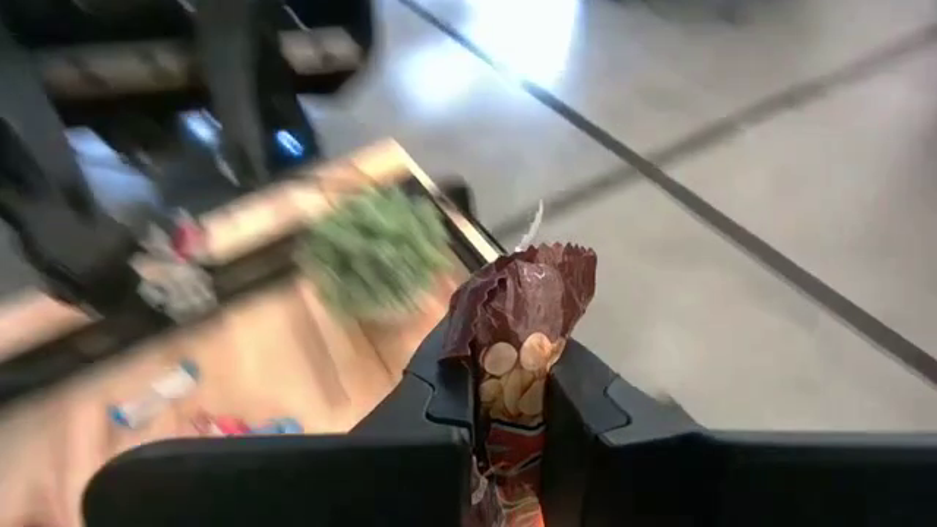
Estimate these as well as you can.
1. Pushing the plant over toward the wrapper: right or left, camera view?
right
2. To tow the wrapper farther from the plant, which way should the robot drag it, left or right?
right
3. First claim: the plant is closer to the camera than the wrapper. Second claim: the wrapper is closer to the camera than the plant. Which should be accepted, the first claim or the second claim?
the second claim
